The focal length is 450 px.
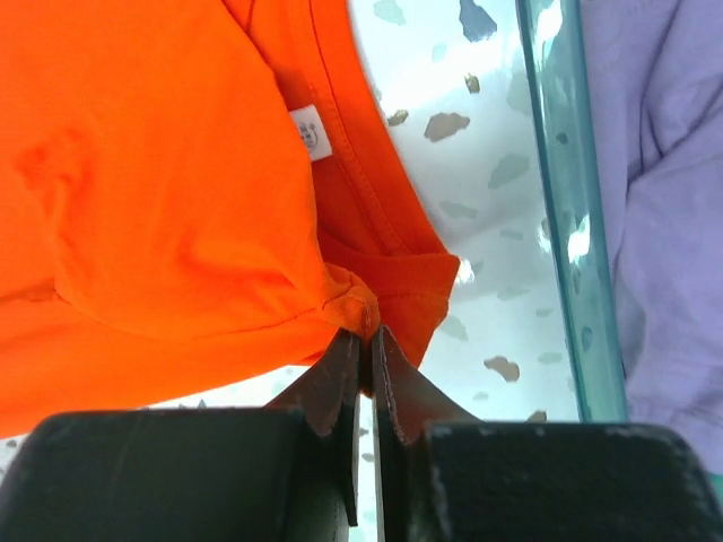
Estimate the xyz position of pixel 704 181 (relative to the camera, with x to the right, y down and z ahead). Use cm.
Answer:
(13.1, -3.8, 17.2)

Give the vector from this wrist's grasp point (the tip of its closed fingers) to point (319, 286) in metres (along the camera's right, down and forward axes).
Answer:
(-0.019, -0.015, 0.024)

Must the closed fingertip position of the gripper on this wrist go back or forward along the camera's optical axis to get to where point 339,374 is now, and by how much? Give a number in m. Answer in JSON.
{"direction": "back", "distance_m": 0.052}

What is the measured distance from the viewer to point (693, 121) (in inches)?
6.65

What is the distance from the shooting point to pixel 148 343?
23.6cm

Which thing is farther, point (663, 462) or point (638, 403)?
point (638, 403)

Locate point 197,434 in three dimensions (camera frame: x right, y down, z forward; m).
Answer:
(-0.013, 0.012, 0.033)

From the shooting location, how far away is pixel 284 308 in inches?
8.16

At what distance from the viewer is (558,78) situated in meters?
0.173

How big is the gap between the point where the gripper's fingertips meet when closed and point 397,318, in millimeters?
46

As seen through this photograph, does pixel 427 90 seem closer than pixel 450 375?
Yes

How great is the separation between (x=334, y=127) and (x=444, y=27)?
0.064 metres

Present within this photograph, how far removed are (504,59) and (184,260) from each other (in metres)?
0.175

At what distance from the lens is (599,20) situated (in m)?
0.169

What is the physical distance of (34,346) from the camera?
252 millimetres

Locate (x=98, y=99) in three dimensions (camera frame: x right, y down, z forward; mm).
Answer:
(-138, -91, 223)

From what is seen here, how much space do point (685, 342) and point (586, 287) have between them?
48mm

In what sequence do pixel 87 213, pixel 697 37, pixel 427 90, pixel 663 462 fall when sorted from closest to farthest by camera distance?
1. pixel 663 462
2. pixel 697 37
3. pixel 427 90
4. pixel 87 213

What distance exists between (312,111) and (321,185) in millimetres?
35

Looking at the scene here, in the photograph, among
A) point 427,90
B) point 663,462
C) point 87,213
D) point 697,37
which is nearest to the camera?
point 663,462

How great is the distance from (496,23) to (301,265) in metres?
0.132

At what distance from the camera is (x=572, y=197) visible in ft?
0.605

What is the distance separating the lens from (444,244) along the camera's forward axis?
22.3cm

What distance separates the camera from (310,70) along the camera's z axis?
0.669 ft

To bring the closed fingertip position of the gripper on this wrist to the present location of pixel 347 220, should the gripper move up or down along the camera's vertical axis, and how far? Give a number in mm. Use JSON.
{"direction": "up", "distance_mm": 46}

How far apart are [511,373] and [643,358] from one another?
0.209 feet

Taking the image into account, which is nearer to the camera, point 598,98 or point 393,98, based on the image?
point 598,98
